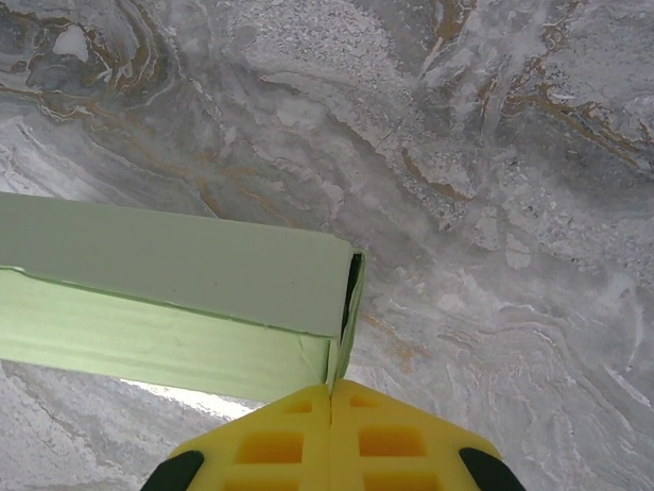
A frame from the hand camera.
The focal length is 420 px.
> Which object has the greater depth, the point at (x=191, y=318) or the point at (x=280, y=206)?
A) the point at (x=191, y=318)
B) the point at (x=280, y=206)
B)
> Answer this for the image: the point at (x=148, y=175) closer to the camera than the point at (x=63, y=235)?
A) Yes
B) No
B)
> Compared with the point at (x=420, y=281), is the point at (x=236, y=336) farther from the camera?
A) Yes
B) No
B)
> What's the as-the-crow-flies distance from the point at (x=280, y=206) to the point at (x=63, y=235)?
A) 19.7 cm
B) 33.5 cm
C) 11.6 cm
C)
